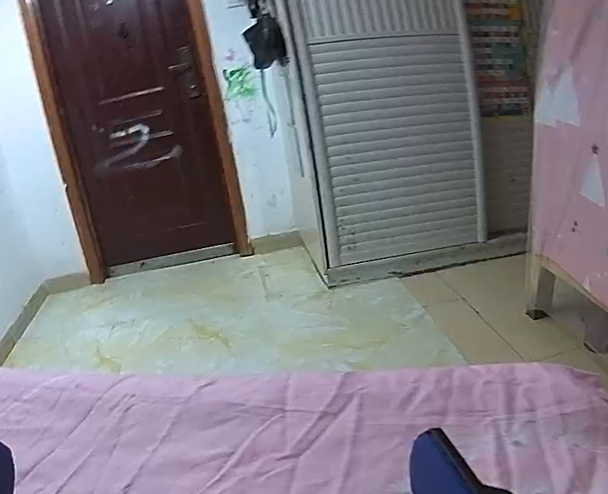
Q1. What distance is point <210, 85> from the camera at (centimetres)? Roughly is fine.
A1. The camera is 240 cm from point <210, 85>.

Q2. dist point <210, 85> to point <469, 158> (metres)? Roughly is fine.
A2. Around 1.27 m, point to point.

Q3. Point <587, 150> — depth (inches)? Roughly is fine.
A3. Somewhere near 53 in.

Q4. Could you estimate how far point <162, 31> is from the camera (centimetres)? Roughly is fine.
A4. 231 cm, roughly.

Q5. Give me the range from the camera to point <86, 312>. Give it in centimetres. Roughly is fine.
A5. Somewhere near 224 cm.

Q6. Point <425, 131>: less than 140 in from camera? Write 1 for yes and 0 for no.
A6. 1

